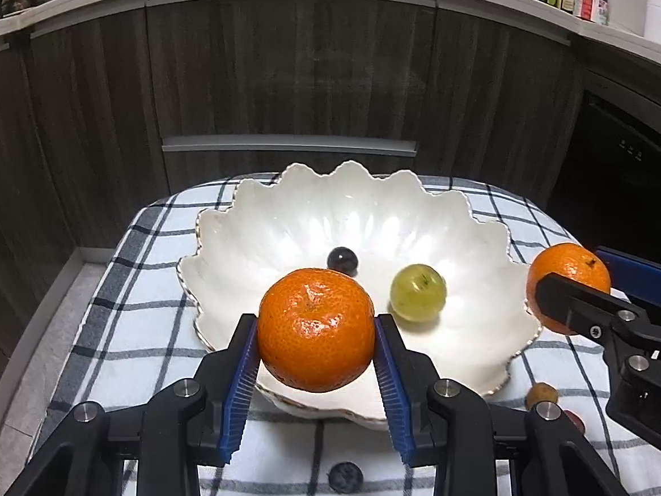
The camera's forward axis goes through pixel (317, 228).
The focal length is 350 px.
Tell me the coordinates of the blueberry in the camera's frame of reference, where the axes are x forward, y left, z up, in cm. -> 17.5, -1.9, -14.9
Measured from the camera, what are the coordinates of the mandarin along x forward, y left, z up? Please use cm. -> 10.5, 0.0, -2.9
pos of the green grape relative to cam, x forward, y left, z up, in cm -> 26.1, -8.0, -4.5
